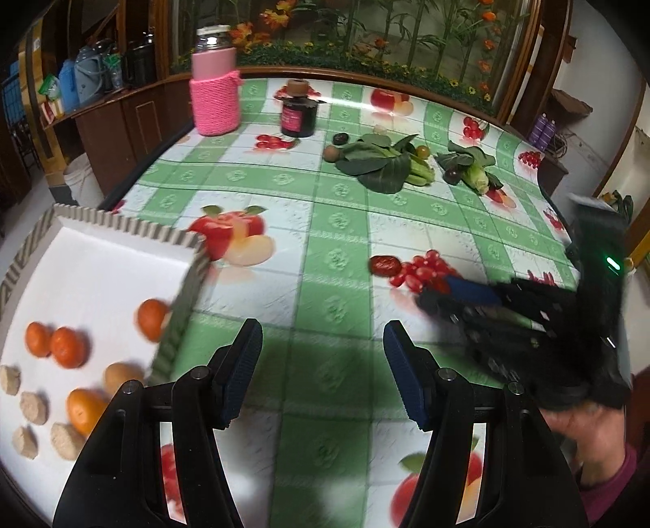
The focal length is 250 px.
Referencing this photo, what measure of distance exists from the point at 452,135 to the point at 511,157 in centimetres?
17.6

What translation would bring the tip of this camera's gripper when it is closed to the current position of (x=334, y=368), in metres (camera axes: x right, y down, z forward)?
(0.009, 0.037, 0.032)

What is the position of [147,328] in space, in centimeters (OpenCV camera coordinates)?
(-11.4, 4.1, 13.1)

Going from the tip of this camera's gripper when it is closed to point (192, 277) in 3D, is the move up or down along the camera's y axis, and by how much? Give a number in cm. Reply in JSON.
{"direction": "up", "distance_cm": 2.6}

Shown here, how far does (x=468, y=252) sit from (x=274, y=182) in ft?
0.779

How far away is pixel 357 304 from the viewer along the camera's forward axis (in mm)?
196

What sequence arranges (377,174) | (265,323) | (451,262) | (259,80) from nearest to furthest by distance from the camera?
(265,323) → (451,262) → (377,174) → (259,80)

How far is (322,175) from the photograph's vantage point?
29.6 centimetres

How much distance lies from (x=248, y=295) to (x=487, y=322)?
172 mm

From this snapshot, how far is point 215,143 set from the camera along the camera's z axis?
1.079 ft

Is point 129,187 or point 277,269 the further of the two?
point 129,187

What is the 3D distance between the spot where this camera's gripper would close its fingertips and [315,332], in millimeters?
49

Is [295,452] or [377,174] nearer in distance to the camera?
[295,452]

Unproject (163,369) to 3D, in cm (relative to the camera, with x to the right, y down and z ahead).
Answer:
(-10.2, 6.7, 12.6)

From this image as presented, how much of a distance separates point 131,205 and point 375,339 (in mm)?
301

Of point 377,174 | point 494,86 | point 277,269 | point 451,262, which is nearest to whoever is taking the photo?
point 277,269

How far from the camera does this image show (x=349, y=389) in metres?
0.154

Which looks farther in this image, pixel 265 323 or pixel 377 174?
pixel 377 174

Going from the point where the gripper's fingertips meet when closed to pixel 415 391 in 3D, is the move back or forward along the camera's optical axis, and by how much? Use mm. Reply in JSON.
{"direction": "back", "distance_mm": 58}

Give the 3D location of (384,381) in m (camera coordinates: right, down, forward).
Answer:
(0.044, 0.082, 0.160)

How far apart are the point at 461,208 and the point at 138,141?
58.13 inches

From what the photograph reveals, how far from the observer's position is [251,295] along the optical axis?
0.188m

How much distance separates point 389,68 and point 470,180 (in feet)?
3.214

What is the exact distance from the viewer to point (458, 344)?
0.598 feet

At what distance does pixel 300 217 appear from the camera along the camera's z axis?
0.808 feet

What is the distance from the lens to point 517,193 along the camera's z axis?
15.42 inches

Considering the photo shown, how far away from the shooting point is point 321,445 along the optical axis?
12.8 cm
